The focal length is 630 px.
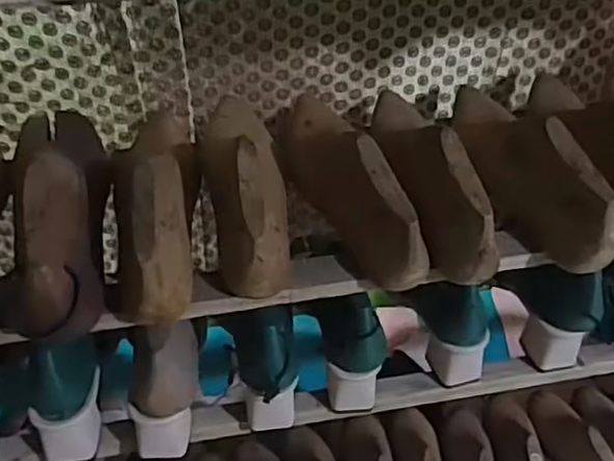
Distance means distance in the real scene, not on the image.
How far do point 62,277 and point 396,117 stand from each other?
13.60 inches

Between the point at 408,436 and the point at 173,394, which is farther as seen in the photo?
the point at 408,436

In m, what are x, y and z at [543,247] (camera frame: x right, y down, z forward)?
(0.197, 0.014, 0.529)

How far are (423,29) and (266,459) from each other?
1.722ft

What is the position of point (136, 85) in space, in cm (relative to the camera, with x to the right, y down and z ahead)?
(-19.9, -16.9, 73.6)

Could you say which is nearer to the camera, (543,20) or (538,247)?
(538,247)

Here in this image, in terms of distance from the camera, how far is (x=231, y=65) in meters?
0.738

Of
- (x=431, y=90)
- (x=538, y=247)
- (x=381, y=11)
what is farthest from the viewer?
(x=431, y=90)

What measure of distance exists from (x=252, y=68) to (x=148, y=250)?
0.376 metres

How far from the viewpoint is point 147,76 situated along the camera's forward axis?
0.733 m

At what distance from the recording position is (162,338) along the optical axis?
55.2 cm

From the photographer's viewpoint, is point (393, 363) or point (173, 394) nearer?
point (173, 394)

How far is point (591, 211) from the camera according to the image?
0.483m

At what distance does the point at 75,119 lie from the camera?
60.6cm

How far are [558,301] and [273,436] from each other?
0.338 m

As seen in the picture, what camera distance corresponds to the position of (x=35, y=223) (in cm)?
43.4

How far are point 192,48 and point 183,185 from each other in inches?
9.65

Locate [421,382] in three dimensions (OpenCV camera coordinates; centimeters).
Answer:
(11.8, 15.6, 65.3)

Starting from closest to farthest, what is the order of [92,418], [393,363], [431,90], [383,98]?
1. [92,418]
2. [383,98]
3. [431,90]
4. [393,363]

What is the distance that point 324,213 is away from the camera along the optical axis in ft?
1.801

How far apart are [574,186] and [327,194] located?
0.644ft

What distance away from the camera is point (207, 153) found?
57.0cm

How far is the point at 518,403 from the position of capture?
2.512 feet
